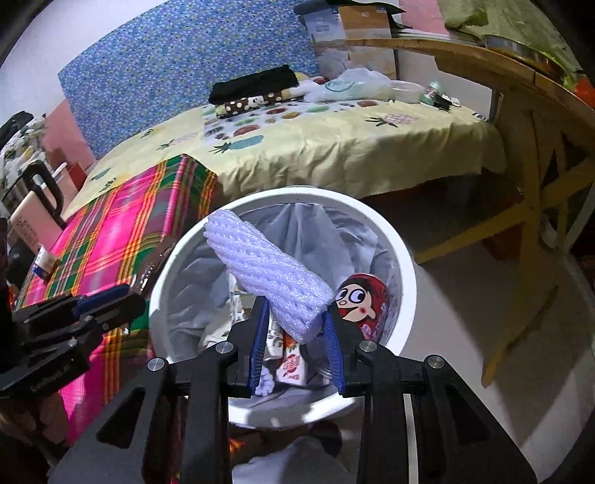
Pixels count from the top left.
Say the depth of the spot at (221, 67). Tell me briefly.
0.993m or so.

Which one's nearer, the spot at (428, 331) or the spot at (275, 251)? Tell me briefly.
The spot at (275, 251) is the nearer one.

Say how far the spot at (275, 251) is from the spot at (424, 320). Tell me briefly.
About 0.667m apart.

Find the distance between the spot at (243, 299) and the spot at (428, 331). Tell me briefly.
roughly 0.634m

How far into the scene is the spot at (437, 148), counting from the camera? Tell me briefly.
I'd estimate 0.540m.

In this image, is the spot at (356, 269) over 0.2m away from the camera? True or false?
True

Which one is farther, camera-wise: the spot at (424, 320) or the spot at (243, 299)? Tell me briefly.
The more distant is the spot at (424, 320).

